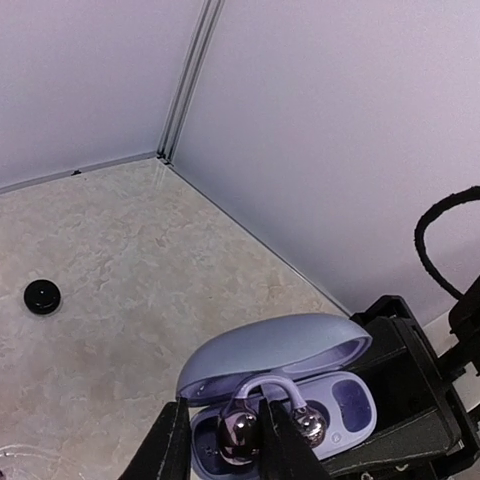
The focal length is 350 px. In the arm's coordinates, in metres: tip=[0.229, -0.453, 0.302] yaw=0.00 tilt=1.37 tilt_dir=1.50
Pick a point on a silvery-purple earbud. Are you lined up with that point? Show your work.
Silvery-purple earbud: at (239, 432)
Where the gripper would land if it went straight down: (223, 415)
Gap right in the picture ≈ 0.001 m
Gap up in the picture ≈ -0.008 m
Picture right, in the arm's axes = (cos(yaw), sin(yaw)) = (cos(0.00), sin(0.00)) = (1.000, 0.000)
Picture up, in the arm's axes = (-sin(yaw), cos(yaw)) = (0.000, 1.000)
Move = gap right · picture right + gap up · picture up = 0.001 · (1.000, 0.000) + (-0.008) · (0.000, 1.000) = (0.001, -0.008) m
Goal = tip + move = (0.229, -0.453) + (0.001, -0.008) = (0.230, -0.461) m
Distance to move = √(0.001² + (-0.008)²) = 0.008 m
Lined up (within 0.02 m)? 0.008 < 0.02, so yes
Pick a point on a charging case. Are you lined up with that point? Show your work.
Charging case: at (308, 347)
Where the gripper would land if it went straight down: (223, 415)
Gap right in the picture ≈ 0.017 m
Gap up in the picture ≈ 0.013 m
Picture right, in the arm's axes = (cos(yaw), sin(yaw)) = (cos(0.00), sin(0.00)) = (1.000, 0.000)
Picture up, in the arm's axes = (-sin(yaw), cos(yaw)) = (0.000, 1.000)
Move = gap right · picture right + gap up · picture up = 0.017 · (1.000, 0.000) + 0.013 · (0.000, 1.000) = (0.017, 0.013) m
Goal = tip + move = (0.229, -0.453) + (0.017, 0.013) = (0.246, -0.440) m
Distance to move = √(0.017² + 0.013²) = 0.021 m
Lined up (within 0.02 m)? 0.021 ≥ 0.02, so no
